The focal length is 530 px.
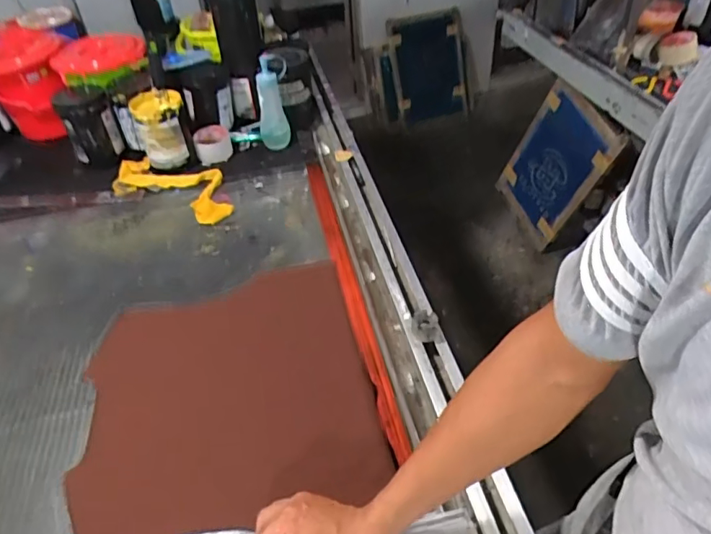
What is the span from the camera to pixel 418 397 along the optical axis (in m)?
0.70

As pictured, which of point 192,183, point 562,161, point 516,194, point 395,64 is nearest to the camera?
point 192,183

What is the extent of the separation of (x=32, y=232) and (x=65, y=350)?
295 mm

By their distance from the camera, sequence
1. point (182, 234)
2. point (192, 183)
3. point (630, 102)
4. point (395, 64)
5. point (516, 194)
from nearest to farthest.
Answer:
point (182, 234)
point (192, 183)
point (630, 102)
point (516, 194)
point (395, 64)

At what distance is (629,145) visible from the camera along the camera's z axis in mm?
1554

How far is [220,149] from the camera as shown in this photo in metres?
1.14

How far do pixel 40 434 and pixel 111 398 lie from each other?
0.09m

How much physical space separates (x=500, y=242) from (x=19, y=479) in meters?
1.64

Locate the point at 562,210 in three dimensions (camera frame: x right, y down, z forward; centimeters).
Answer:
(71.3, -19.5, 182.2)

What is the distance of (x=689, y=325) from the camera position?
0.27 m

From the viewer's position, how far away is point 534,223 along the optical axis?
192.0 cm

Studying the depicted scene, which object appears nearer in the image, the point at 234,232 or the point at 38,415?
the point at 38,415

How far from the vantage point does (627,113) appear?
1.19 m

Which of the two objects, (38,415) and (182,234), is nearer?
(38,415)

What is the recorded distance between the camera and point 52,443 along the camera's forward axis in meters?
0.68

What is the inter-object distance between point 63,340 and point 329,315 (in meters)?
0.41

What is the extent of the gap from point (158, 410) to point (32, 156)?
0.82m

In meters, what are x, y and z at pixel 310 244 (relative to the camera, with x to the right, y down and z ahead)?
(-0.082, -0.041, 0.958)

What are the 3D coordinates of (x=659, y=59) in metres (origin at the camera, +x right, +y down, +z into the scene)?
(0.751, -0.513, 1.309)

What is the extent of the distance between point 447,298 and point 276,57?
1.07 m

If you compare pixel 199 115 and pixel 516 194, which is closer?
pixel 199 115

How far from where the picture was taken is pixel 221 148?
3.729 feet

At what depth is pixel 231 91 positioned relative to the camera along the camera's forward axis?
1.15m
